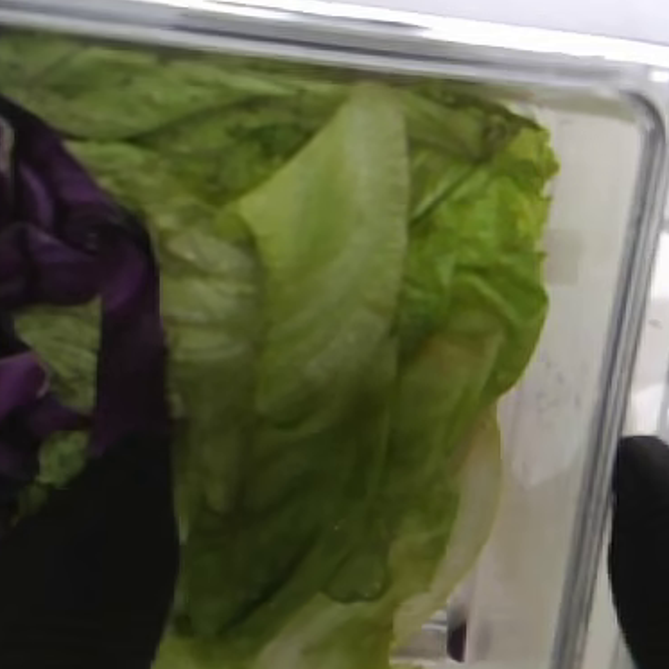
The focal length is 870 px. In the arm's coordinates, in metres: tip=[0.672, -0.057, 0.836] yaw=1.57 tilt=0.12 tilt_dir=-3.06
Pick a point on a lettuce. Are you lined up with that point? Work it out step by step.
Lettuce: pixel (338, 397)
Where the gripper would land: (393, 430)
Offset right in the picture: about -0.009 m
Offset up in the picture: about 0.006 m
Picture right, in the arm's axes = (cos(yaw), sin(yaw)) = (cos(1.57), sin(1.57)) = (0.001, 1.000)
Picture up, in the arm's axes = (-sin(yaw), cos(yaw)) = (-1.000, 0.001)
Move = offset right * picture right + offset up * picture up = -0.009 * (0.001, 1.000) + 0.006 * (-1.000, 0.001) = (-0.006, -0.009) m
Goal = tip + move = (0.672, -0.057) + (-0.006, -0.009) = (0.666, -0.066) m
Distance to move = sqrt((-0.006)^2 + (-0.009)^2) = 0.011 m
Lined up (within 0.02 m)? 0.011 < 0.02, so yes
